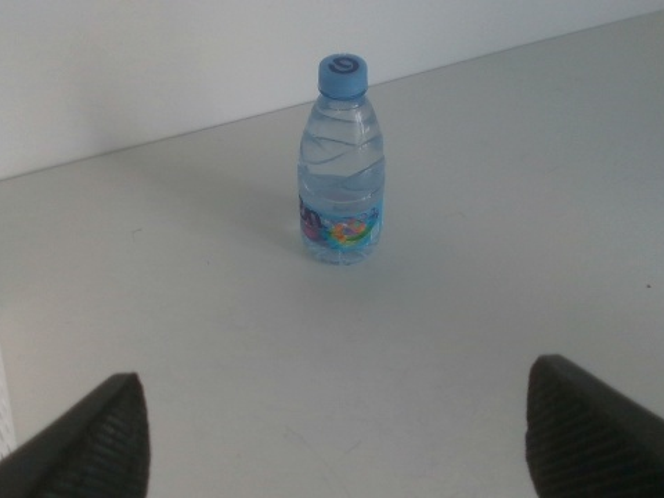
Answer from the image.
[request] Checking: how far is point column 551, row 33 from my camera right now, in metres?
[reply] 0.742
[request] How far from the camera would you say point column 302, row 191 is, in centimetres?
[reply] 46.3
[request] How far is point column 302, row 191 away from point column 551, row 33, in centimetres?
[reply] 44.6
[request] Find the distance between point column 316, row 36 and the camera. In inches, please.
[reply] 24.1
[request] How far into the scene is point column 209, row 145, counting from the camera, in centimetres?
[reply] 61.4
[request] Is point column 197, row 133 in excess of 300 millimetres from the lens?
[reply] yes
